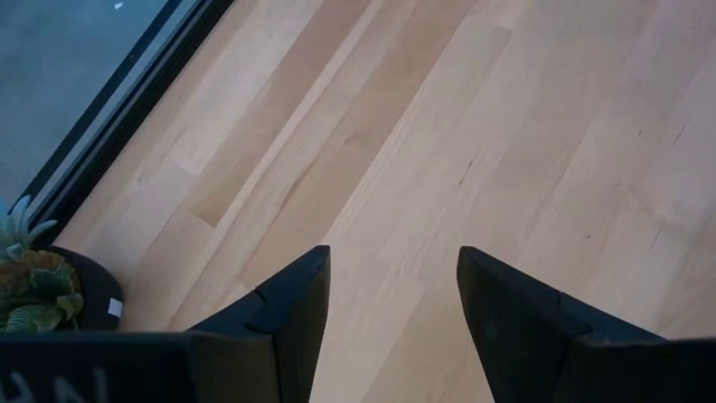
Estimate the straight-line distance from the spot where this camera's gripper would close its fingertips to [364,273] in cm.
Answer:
19.0

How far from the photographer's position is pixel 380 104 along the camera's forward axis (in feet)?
1.095

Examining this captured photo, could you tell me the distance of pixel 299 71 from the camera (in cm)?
36.2

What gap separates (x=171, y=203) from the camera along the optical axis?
349 mm

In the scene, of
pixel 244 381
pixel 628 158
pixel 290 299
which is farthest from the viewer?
pixel 628 158

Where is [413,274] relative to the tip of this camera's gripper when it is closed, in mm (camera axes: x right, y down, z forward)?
(31, 37, 179)

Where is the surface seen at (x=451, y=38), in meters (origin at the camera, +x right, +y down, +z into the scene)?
(0.085, -0.156, 0.338)

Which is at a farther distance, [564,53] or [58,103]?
[58,103]

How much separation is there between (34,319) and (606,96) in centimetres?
45.6

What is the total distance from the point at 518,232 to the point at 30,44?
2.647 m

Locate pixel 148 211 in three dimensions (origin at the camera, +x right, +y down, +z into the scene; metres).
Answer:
(-0.208, 0.006, 0.352)

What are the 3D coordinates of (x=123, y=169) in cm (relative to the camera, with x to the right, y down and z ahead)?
(-24.6, -3.6, 37.1)

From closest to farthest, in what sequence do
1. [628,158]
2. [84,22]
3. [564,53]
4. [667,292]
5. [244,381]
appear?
[244,381]
[667,292]
[628,158]
[564,53]
[84,22]

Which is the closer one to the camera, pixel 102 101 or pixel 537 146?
pixel 537 146

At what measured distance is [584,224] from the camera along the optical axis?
0.273 metres

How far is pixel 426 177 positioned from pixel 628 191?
0.500 feet

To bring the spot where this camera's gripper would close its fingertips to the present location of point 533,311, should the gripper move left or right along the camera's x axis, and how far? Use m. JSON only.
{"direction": "right", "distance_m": 0.022}

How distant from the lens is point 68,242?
36.0 centimetres

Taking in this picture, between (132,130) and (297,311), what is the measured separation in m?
0.395

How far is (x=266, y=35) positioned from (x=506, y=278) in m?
0.382

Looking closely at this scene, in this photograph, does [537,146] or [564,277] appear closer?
[564,277]

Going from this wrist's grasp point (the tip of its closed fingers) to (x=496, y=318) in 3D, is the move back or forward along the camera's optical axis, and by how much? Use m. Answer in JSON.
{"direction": "back", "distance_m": 0.029}

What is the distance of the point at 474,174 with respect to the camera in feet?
0.985

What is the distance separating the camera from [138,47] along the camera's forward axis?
5.750ft

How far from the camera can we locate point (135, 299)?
1.079ft

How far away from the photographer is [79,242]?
35.7 centimetres

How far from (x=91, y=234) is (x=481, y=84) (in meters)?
0.401
